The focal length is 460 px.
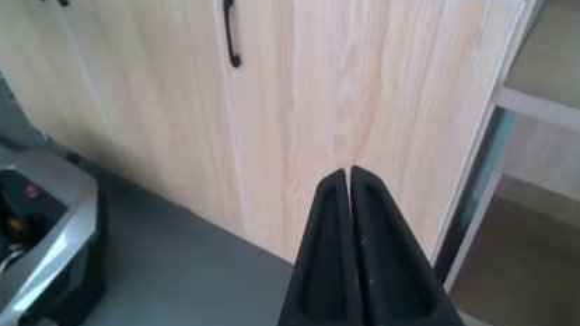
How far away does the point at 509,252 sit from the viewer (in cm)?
101.6

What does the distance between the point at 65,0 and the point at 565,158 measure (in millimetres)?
884

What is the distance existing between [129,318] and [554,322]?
36.01 inches

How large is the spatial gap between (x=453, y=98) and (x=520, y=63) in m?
0.094

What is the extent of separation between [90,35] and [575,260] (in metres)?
1.135

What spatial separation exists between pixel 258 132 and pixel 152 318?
51.1cm

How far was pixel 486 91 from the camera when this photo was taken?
56.8cm

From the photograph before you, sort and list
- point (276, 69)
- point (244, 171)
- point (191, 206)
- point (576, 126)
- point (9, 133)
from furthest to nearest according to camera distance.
point (9, 133)
point (191, 206)
point (244, 171)
point (276, 69)
point (576, 126)

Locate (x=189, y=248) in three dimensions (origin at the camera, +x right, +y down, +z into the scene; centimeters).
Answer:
(-24.9, 21.8, 113.2)

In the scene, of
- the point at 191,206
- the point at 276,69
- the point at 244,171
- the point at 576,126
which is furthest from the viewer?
the point at 191,206

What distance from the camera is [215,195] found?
3.410 ft

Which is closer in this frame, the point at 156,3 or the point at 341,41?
the point at 341,41

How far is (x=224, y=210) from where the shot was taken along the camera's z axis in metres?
1.056

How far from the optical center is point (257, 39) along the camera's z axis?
70.5 centimetres

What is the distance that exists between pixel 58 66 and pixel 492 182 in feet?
3.058

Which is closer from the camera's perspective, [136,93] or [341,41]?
[341,41]

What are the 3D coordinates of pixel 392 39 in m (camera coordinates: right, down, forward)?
(0.132, -0.154, 0.592)

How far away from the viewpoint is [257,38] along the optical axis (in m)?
0.703

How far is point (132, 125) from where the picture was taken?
1040 mm

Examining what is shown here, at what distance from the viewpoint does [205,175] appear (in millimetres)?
1011

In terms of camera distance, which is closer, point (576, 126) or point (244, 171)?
point (576, 126)

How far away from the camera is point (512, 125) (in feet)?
1.946

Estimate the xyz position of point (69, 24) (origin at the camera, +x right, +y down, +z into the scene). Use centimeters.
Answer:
(-43.2, -26.9, 93.1)
